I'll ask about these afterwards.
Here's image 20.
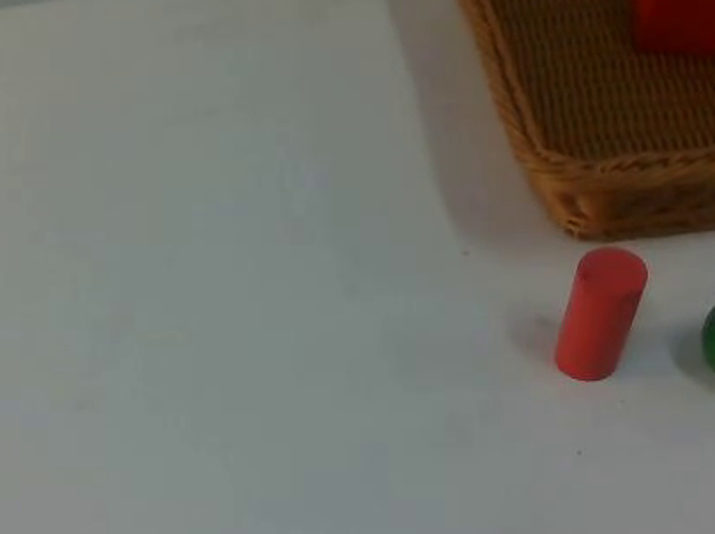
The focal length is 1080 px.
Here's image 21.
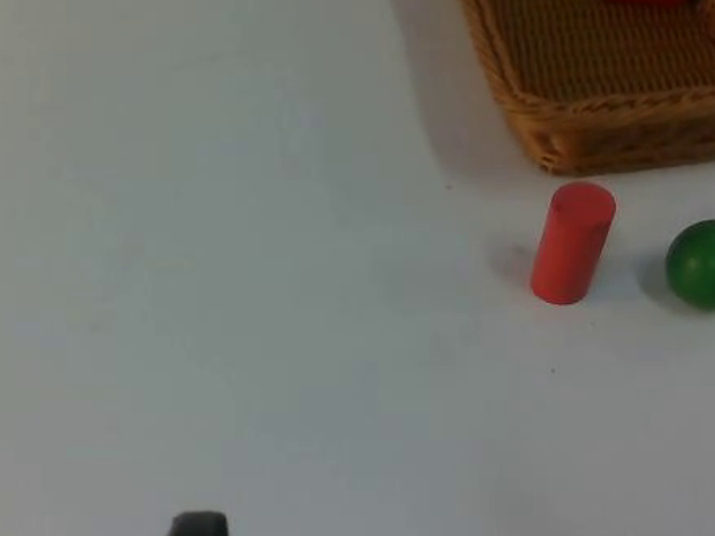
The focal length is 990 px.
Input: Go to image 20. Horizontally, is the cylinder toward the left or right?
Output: right
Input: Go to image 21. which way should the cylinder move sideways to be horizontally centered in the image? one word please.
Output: left
